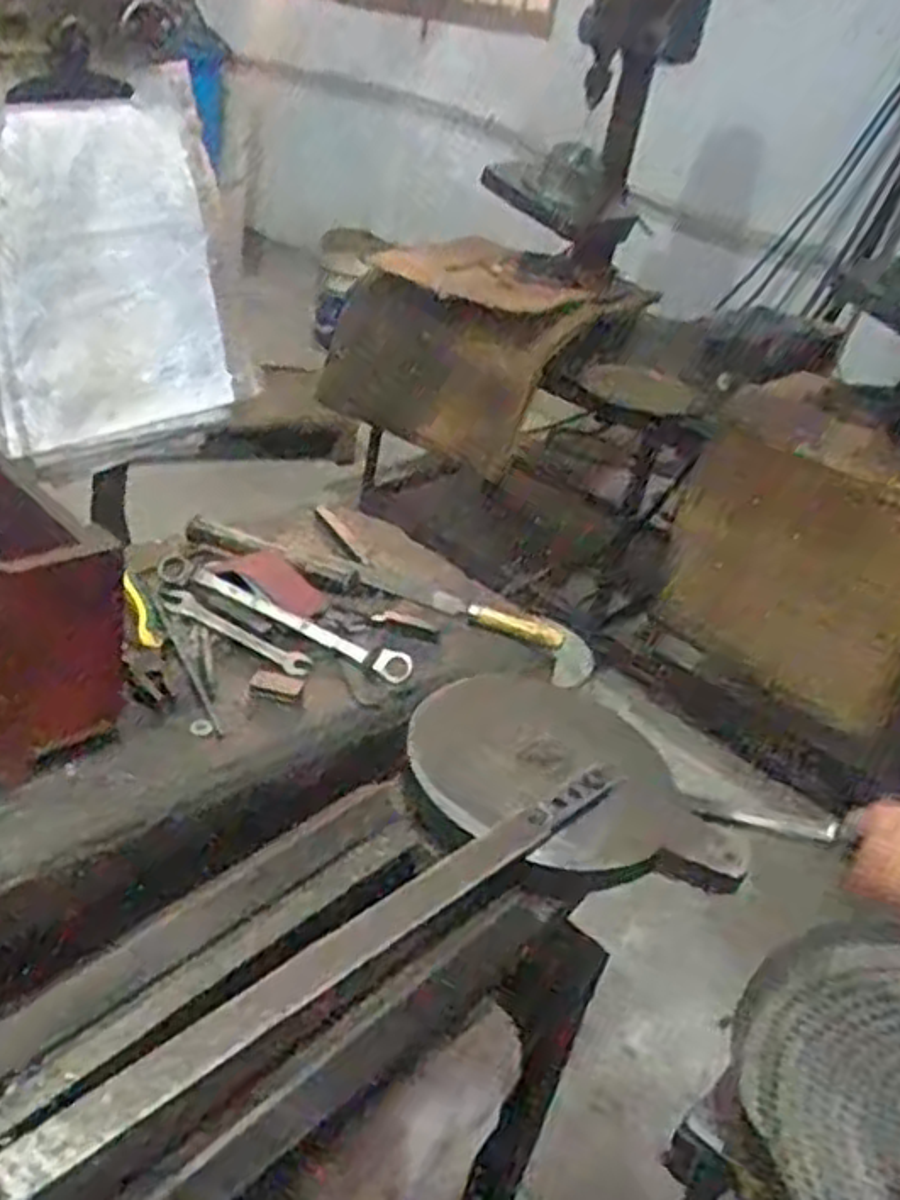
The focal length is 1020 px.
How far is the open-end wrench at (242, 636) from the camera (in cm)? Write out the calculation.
Opposite edges: (160, 593), (309, 670)
Actual span across the view ≈ 14.1 cm
Span in pixels = sqrt((309 - 160)^2 + (670 - 593)^2) = 168 px
Distance = focal length * actual span / span in pixels = 1020 * 14.1 / 168 = 85.6 cm
